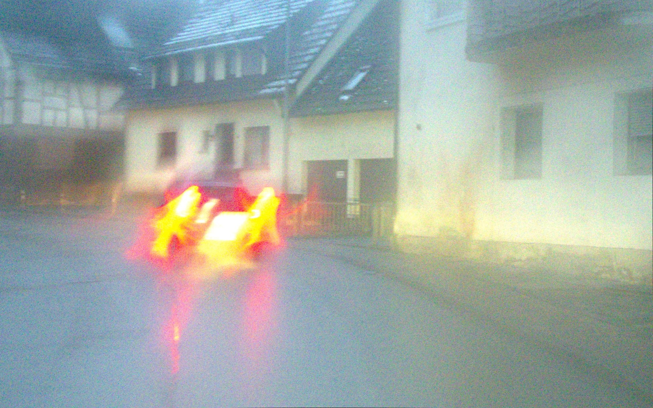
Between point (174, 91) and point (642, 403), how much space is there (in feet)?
113

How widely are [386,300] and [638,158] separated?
4.65 meters

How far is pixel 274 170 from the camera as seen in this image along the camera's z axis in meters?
36.2

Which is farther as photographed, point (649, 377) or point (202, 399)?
point (649, 377)

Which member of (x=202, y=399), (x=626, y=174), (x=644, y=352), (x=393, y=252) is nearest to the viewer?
(x=202, y=399)

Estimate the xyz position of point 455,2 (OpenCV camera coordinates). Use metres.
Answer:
(2.47, -3.67, 21.82)

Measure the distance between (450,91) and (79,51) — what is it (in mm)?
26447

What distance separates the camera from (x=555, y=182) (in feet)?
60.1

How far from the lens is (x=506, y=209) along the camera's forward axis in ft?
64.6

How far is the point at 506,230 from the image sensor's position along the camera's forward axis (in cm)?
1963

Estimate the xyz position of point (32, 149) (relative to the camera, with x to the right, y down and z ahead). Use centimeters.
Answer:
(-1073, -184, 4283)

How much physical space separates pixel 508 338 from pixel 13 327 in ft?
15.9

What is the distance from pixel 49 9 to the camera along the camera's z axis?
45.3m

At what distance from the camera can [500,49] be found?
18.4 metres

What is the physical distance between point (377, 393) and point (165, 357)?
2.22 metres

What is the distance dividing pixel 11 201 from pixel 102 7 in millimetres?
9625

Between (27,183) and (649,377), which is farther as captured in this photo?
(27,183)

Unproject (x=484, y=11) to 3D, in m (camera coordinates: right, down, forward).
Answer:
(2.59, -3.02, 18.79)

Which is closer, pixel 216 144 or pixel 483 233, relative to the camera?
pixel 483 233

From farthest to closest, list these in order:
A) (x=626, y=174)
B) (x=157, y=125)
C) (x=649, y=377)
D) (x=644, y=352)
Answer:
(x=157, y=125)
(x=626, y=174)
(x=644, y=352)
(x=649, y=377)

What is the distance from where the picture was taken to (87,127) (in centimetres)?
4446

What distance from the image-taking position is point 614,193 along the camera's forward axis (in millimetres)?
16961

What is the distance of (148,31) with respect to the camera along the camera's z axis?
48387 mm
